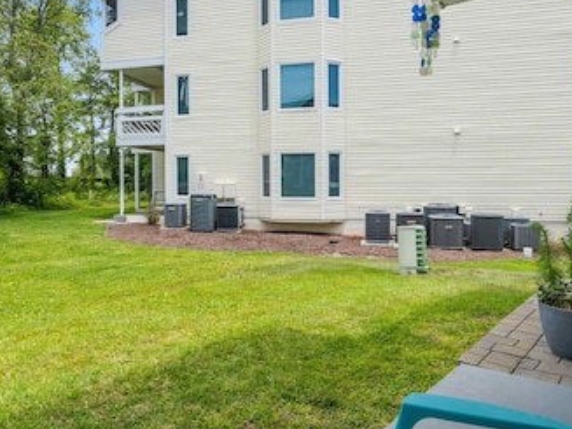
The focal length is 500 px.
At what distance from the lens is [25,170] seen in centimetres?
1929

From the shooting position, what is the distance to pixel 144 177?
75.4ft

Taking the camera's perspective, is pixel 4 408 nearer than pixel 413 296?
Yes

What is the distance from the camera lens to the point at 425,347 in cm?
442

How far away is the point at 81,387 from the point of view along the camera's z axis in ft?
11.1

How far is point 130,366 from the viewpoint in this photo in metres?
3.78

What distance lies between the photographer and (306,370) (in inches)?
151

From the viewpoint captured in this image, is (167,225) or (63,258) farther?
(167,225)

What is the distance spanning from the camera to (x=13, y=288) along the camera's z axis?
251 inches

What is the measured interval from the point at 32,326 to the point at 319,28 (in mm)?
10332

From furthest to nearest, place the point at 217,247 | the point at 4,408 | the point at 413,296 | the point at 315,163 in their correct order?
the point at 315,163, the point at 217,247, the point at 413,296, the point at 4,408

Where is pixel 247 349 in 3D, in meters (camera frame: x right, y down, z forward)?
(-0.34, 1.10, 4.23)

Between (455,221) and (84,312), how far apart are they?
8.40m

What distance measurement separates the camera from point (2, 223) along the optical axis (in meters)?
14.7

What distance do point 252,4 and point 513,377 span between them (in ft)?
40.3

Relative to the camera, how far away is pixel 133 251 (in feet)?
32.1

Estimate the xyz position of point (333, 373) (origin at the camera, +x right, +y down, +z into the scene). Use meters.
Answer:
(0.31, 1.13, 3.78)

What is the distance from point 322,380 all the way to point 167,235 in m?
9.51

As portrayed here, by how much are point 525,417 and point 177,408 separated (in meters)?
2.06

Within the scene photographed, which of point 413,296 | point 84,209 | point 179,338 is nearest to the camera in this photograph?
point 179,338

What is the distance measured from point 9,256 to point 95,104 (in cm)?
1537

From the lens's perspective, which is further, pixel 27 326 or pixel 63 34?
pixel 63 34

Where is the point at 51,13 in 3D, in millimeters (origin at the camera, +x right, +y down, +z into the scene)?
(-10408, -8930, 20601)
